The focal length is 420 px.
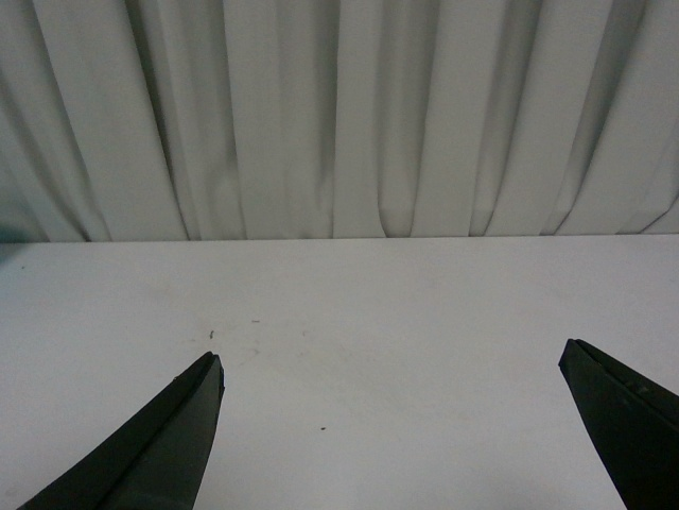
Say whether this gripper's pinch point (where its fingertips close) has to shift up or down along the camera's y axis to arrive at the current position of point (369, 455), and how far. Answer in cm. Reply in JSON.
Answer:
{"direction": "down", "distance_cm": 14.7}

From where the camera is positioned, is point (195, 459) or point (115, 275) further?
point (115, 275)

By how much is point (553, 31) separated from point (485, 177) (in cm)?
18.7

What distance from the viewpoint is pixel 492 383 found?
435 mm

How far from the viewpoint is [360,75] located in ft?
1.61

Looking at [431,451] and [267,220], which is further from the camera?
[267,220]

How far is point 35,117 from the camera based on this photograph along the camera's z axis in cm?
52.0

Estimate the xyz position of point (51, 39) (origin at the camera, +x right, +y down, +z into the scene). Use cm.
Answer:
(-32.1, -24.5, 46.6)

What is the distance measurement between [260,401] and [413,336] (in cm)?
19.0

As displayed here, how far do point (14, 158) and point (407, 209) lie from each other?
545 mm

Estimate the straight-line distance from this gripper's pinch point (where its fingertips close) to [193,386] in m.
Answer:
0.04

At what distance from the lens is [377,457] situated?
364 millimetres

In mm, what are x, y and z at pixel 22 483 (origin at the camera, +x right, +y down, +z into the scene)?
(-264, 186, 349)

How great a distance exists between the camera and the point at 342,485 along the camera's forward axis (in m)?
0.34

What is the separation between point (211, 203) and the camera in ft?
2.01

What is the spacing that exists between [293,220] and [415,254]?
0.620 ft

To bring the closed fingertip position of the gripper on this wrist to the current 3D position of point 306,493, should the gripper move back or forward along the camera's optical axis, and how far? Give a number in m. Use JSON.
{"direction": "forward", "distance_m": 0.237}

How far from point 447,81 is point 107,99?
0.41 meters

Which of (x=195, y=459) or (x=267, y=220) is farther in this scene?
(x=267, y=220)

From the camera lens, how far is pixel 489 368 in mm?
454

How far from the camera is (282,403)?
16.39 inches

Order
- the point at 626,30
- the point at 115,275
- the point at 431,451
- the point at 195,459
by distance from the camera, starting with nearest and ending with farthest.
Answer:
the point at 195,459
the point at 431,451
the point at 626,30
the point at 115,275

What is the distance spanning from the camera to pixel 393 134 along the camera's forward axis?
1.811 ft

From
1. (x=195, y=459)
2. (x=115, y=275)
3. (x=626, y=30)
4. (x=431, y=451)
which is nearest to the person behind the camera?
(x=195, y=459)

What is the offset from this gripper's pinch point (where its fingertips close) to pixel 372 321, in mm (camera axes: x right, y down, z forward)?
(33, 53, 422)

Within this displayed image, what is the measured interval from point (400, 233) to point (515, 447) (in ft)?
1.17

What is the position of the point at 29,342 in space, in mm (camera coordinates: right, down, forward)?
(-369, 98, 496)
